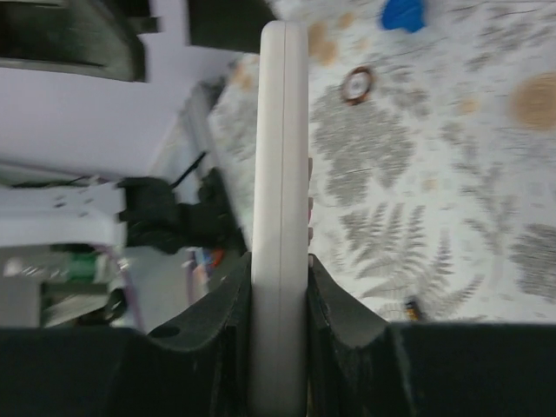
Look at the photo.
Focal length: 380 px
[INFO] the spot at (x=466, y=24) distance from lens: 0.299 meters.
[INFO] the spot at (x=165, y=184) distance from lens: 0.486 meters.
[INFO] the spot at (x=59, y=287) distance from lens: 2.226 meters.
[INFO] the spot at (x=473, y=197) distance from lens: 0.278 meters.
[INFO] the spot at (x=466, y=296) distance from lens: 0.271 meters.
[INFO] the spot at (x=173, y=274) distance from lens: 0.676 meters.
